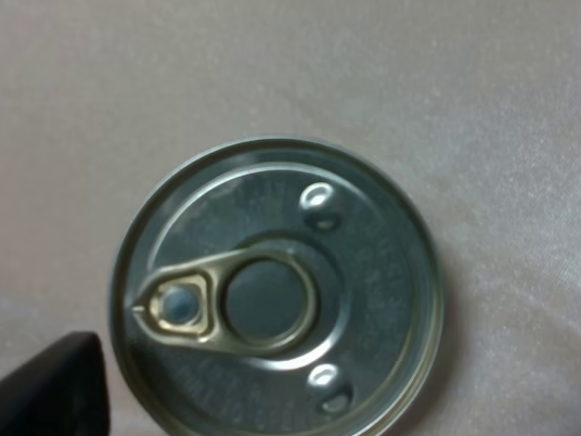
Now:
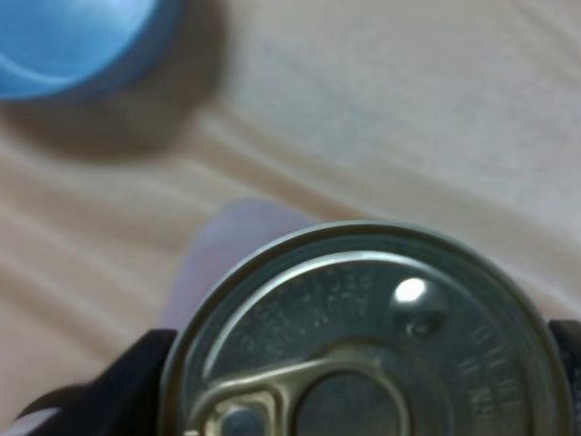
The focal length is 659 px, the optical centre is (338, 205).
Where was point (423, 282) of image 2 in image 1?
moved
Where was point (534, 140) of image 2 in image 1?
hidden
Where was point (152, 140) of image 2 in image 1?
out of view
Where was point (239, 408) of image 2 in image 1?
moved
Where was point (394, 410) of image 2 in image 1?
moved
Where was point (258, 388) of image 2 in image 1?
moved
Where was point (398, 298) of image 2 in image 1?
moved
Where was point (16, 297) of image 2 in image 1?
out of view
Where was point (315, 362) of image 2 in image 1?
moved
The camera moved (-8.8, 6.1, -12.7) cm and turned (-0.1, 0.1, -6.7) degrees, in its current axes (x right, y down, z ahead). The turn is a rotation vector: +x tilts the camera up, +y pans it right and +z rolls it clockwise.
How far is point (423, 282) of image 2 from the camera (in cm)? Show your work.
In image 1: it moved, so can't triangulate
Depth by eye ≈ 10.4 cm
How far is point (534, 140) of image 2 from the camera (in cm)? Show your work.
In image 1: hidden, so can't triangulate
Depth by eye ≈ 28.8 cm
